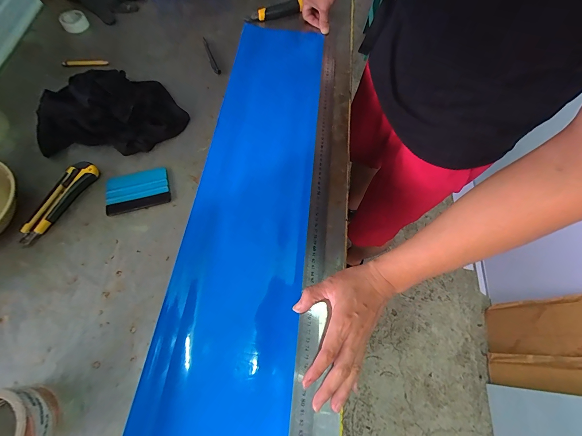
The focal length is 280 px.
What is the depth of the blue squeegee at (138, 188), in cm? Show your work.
Edge pixels: (105, 198), (169, 184)
Real size parallel to the image plane ≈ 10.8 cm
Size in pixels = sqrt((169 - 105)^2 + (198 - 184)^2) = 66 px
Depth = focal length * real size / size in pixels = 280 * 10.8 / 66 = 45.8 cm
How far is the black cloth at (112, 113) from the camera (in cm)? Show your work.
Edge pixels: (37, 121), (189, 116)
Real size parallel to the image plane ≈ 28.2 cm
Size in pixels = sqrt((189 - 37)^2 + (121 - 116)^2) = 152 px
Depth = focal length * real size / size in pixels = 280 * 28.2 / 152 = 51.9 cm
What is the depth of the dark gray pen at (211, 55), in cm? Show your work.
Edge pixels: (202, 38), (219, 75)
Real size parallel to the image plane ≈ 9.0 cm
Size in pixels = sqrt((219 - 202)^2 + (75 - 38)^2) = 41 px
Depth = focal length * real size / size in pixels = 280 * 9.0 / 41 = 61.5 cm
